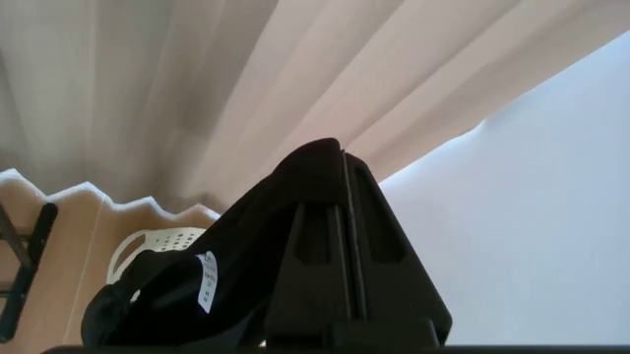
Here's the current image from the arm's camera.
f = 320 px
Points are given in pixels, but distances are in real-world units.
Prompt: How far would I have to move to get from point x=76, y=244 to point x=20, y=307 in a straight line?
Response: Taking depth into account, point x=76, y=244 and point x=20, y=307 are 0.20 meters apart.

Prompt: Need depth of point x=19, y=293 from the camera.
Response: The camera sees point x=19, y=293 at a depth of 0.87 meters.

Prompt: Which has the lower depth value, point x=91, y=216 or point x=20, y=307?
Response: Between point x=91, y=216 and point x=20, y=307, the one that comes first in depth is point x=20, y=307.

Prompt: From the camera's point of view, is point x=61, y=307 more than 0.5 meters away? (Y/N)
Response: Y

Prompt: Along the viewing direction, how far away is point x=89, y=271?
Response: The depth of point x=89, y=271 is 0.98 meters.

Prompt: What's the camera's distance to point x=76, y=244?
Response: The estimated depth of point x=76, y=244 from the camera is 0.98 meters.

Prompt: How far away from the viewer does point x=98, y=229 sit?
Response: The z-distance from the camera to point x=98, y=229 is 1.03 meters.

